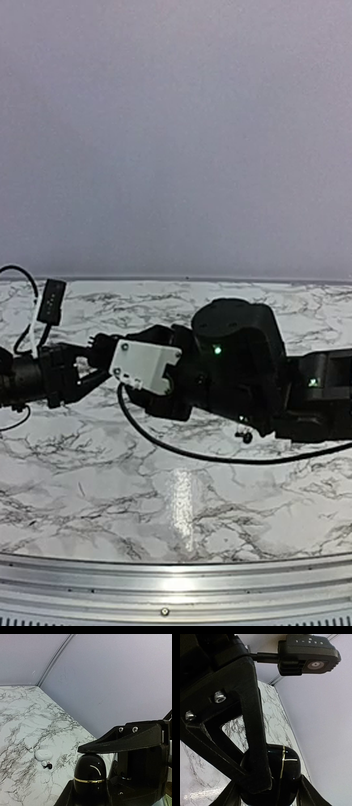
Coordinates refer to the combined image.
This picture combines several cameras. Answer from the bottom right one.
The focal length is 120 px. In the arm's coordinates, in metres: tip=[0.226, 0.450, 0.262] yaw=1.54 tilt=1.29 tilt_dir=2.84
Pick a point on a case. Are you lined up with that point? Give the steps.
Case: pixel (286, 771)
Where the gripper would land if lowered straight down: (268, 781)
Error right in the picture ≈ -0.005 m (measured parallel to the ground, though from here the point appears right of the landing spot)
Error up in the picture ≈ 0.002 m
Picture right, in the arm's axes = (cos(yaw), sin(yaw)) = (cos(1.54), sin(1.54)) = (0.031, 1.000)
Picture up, in the arm's axes = (-sin(yaw), cos(yaw)) = (-1.000, 0.031)
Move = error right · picture right + error up · picture up = -0.005 · (0.031, 1.000) + 0.002 · (-1.000, 0.031) = (-0.002, -0.005) m
Target = tip + move = (0.226, 0.450) + (-0.002, -0.005) = (0.224, 0.445) m
Distance to move = √((-0.002)² + (-0.005)²) = 0.005 m
Lined up (within 0.02 m)? 0.005 < 0.02, so yes
